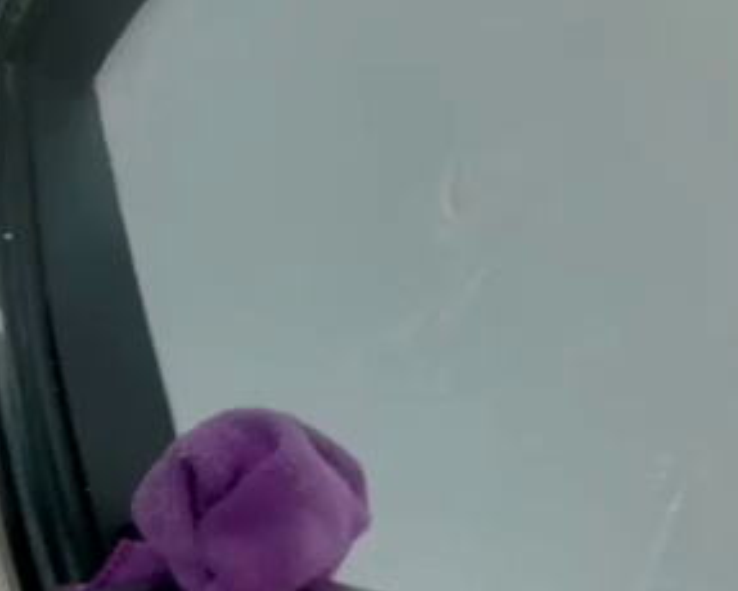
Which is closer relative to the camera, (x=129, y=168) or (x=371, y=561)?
(x=371, y=561)

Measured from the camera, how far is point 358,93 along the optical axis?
0.151 metres

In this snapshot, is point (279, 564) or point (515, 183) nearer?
point (279, 564)

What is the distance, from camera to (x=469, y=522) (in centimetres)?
11.5

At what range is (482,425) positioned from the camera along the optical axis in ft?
0.392

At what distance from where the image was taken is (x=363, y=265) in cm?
14.3

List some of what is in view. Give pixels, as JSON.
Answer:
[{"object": "cloth", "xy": [240, 530]}]

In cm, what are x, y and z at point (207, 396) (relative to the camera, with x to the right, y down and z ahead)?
(-7.3, 4.6, 16.4)

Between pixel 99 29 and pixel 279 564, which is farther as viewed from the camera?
pixel 99 29

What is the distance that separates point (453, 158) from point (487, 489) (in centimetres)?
10.5

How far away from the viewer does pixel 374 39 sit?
150 millimetres

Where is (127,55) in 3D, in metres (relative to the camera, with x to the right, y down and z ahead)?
(-0.159, -0.188, 0.236)

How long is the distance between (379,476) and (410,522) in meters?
0.019

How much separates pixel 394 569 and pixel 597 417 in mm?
83

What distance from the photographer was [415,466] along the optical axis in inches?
4.92

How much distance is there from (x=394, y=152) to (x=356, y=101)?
2.9 centimetres

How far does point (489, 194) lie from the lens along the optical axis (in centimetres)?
12.7

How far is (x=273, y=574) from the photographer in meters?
0.066
